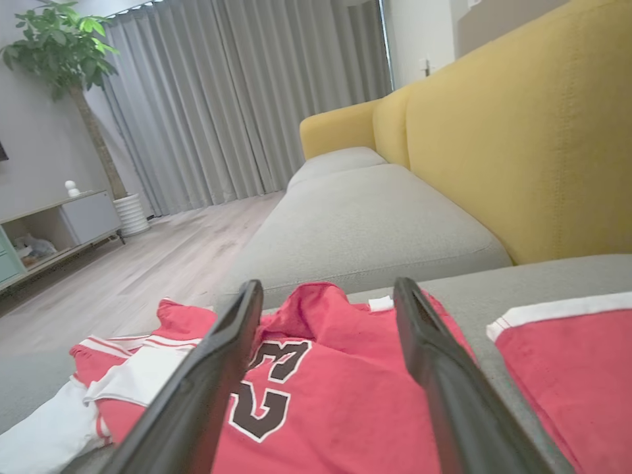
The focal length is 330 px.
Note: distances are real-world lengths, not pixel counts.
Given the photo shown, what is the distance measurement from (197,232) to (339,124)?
4.695 ft

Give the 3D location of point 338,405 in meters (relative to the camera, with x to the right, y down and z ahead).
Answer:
(0.015, 0.109, 0.200)

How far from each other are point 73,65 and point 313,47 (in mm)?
2068

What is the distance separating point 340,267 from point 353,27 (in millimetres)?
3332

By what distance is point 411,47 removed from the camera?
230.9cm

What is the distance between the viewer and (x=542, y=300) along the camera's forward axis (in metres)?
0.305

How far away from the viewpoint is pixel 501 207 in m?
0.601

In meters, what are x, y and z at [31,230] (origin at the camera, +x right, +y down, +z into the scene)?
(-2.077, -0.046, 2.364)

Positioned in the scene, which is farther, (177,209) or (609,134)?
(177,209)

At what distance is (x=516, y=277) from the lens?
1.192 feet

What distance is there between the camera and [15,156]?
242.7 centimetres

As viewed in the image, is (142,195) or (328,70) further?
(142,195)

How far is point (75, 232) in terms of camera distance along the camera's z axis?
93.31 inches

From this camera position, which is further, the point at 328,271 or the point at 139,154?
the point at 139,154

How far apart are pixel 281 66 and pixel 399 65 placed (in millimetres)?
1203

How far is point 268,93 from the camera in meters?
3.421

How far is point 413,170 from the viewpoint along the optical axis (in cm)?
141.4

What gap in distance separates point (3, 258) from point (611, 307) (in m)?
2.623

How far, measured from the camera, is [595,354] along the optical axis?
18.7cm

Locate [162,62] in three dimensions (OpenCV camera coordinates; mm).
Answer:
(-1551, -1753, 3410)

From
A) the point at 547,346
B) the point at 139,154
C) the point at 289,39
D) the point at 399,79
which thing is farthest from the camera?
the point at 139,154

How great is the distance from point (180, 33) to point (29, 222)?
2245mm

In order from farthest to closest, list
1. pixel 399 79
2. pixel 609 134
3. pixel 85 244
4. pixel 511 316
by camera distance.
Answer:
pixel 399 79
pixel 85 244
pixel 609 134
pixel 511 316
